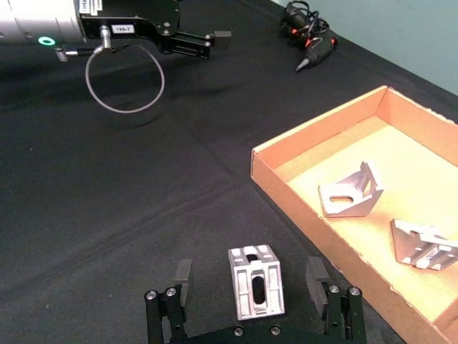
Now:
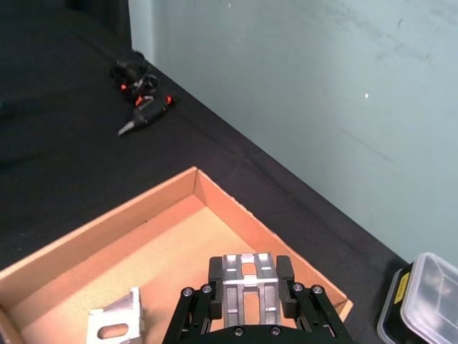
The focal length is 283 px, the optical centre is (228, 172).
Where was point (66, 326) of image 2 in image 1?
[301, 194]
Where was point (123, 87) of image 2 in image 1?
[294, 31]
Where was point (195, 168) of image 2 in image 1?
[384, 87]
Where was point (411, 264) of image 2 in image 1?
out of view
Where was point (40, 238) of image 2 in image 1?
[261, 138]
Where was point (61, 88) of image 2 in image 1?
[238, 39]
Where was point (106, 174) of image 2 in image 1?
[294, 99]
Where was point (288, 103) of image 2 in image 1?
[439, 51]
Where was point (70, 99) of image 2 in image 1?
[247, 46]
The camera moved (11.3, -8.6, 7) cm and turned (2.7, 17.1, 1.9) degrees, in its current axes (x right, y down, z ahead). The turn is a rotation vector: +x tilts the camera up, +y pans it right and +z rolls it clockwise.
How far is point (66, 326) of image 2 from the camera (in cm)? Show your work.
In image 1: (301, 194)
Lens distortion: small
Without the rotation = (301, 194) rotated by (-2.7, -17.1, -1.9) degrees = (216, 206)
Parallax in x = 216 - 66 = 150 px
Pixels from centre = 216 - 228 = -12 px
Depth = (focal length * move right - pixels from centre * move ahead) / parallax = (283 * 11.3 - (-12) * 7) / 150 = (3197.9 - (-84)) / 150 = 3281.9 / 150 = 21.9 cm
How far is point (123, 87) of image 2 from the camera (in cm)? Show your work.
In image 1: (294, 31)
Lens distortion: small
Without the rotation = (294, 31) rotated by (-2.7, -17.1, -1.9) degrees = (204, 49)
Parallax in x = 204 - 123 = 81 px
Pixels from centre = 204 - 228 = -24 px
Depth = (focal length * move right - pixels from centre * move ahead) / parallax = (283 * 11.3 - (-24) * 7) / 81 = (3197.9 - (-168)) / 81 = 3365.9 / 81 = 41.6 cm
